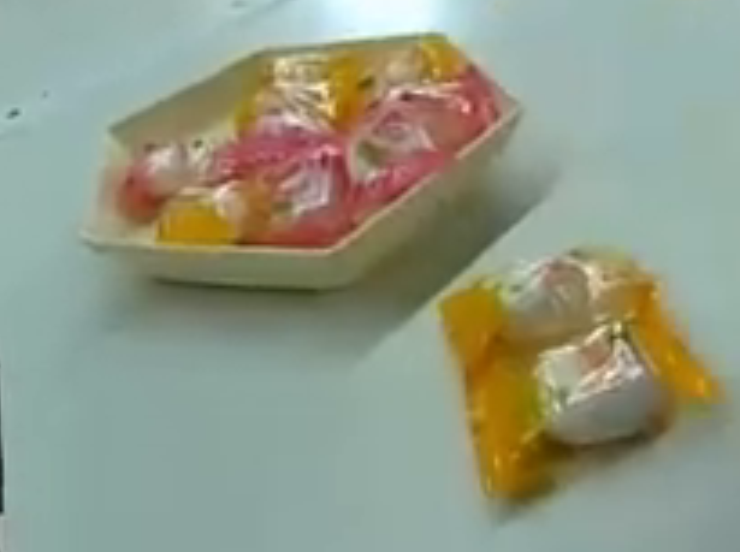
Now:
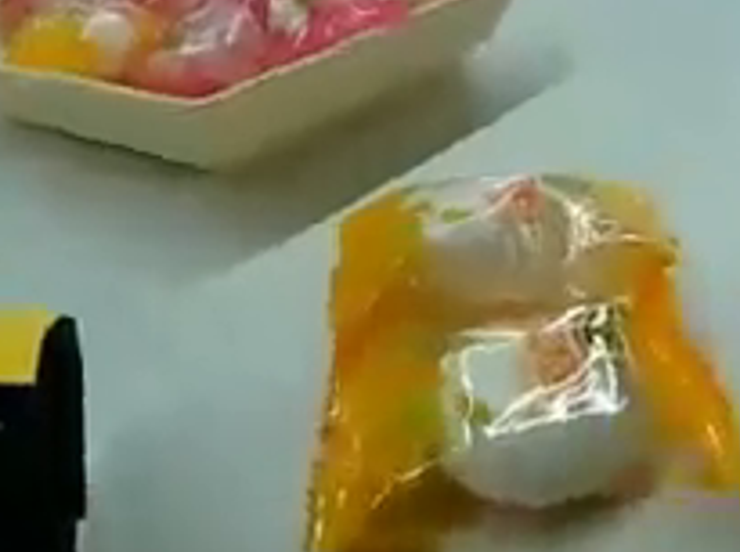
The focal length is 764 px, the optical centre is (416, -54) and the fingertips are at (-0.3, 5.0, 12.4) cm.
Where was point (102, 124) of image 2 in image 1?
[250, 274]
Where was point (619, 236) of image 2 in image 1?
[618, 280]
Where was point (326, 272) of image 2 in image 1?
[440, 338]
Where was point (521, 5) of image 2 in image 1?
[523, 132]
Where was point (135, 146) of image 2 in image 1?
[274, 284]
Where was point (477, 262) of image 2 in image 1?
[538, 314]
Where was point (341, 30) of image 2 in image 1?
[407, 179]
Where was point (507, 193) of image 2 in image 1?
[544, 268]
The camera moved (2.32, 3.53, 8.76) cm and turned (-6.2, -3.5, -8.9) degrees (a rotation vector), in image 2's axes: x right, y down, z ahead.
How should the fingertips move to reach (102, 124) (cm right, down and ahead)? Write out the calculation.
In image 1: (250, 274)
Lens distortion: large, but it has little effect on this depth
Without the rotation = (250, 274) rotated by (6.2, 3.5, 8.9) degrees = (263, 153)
Parallax in x = 263 − 102 = 161 px
Pixels from centre = 263 − 416 = -153 px
Depth = (focal length × move right − pixels from centre × move ahead) / parallax = (764 × 2.32 − (-153) × 8.76) / 161 = (1772.48 − (-1340.28)) / 161 = 3112.76 / 161 = 19.3 cm
Right of the camera ≈ -8.6 cm
Down from the camera ≈ 4.9 cm
Offset = (right, down, depth) − fingertips = (-8.6, 4.9, 19.3) − (-0.3, 5.0, 12.4) = (-8.3, -0.1, 6.9) cm
Between the fingers? no
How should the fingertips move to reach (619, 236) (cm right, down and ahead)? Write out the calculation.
In image 1: (618, 280)
Lens distortion: too large to triangulate
Estimated depth ≈ 13.5 cm
Right of the camera ≈ 3.9 cm
Down from the camera ≈ 5.5 cm
Offset = (right, down, depth) − fingertips = (3.9, 5.5, 13.5) − (-0.3, 5.0, 12.4) = (4.2, 0.5, 1.1) cm
Between the fingers? maybe
